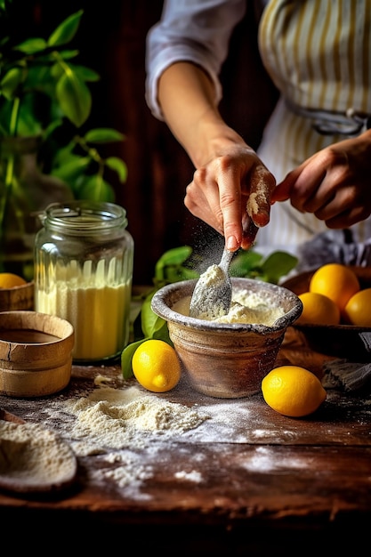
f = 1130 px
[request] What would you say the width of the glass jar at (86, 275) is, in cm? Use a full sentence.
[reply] Width-wise, the glass jar at (86, 275) comes in at 13.3 centimetres.
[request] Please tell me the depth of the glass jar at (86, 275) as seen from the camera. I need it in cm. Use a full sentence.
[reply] Along the camera's viewing axis, the glass jar at (86, 275) is 154.4 centimetres out.
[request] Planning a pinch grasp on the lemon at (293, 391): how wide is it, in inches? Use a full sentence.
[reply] The breadth of the lemon at (293, 391) is about 2.4 inches.
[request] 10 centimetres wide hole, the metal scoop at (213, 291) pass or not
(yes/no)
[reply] Yes
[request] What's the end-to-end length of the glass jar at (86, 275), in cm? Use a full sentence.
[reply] Along its longest axis, the glass jar at (86, 275) measures 21.9 centimetres.
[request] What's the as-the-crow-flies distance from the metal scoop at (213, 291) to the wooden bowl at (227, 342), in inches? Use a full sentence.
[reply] The distance from the metal scoop at (213, 291) to the wooden bowl at (227, 342) is 3.5 inches.
